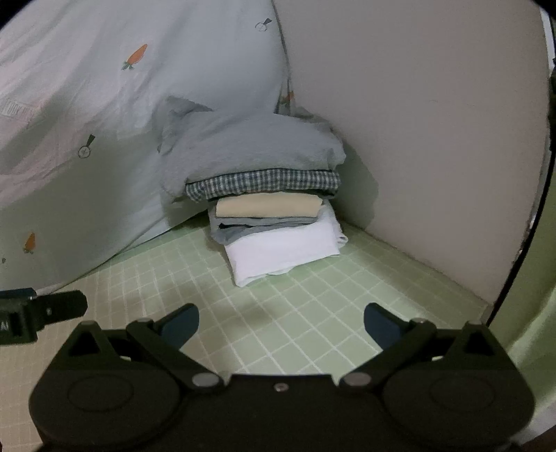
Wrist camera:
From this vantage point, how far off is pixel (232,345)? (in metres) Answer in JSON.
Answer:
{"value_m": 0.348}
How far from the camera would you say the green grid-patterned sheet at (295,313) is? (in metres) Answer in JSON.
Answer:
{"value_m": 0.393}
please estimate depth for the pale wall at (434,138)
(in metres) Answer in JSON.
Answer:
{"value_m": 0.343}
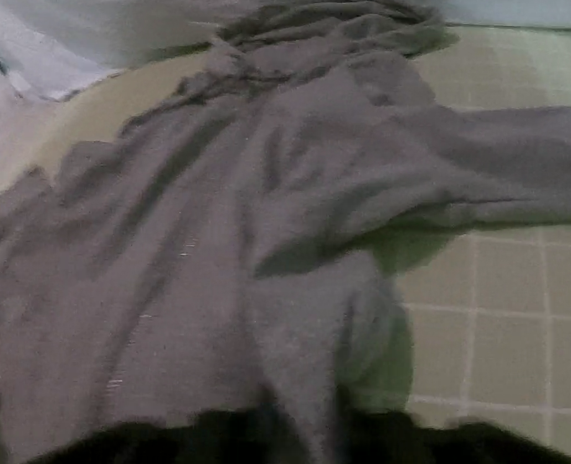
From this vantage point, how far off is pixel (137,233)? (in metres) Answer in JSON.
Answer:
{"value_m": 0.276}
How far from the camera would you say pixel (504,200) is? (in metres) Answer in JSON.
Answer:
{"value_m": 0.197}
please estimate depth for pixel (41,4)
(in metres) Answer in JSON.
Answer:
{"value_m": 0.516}
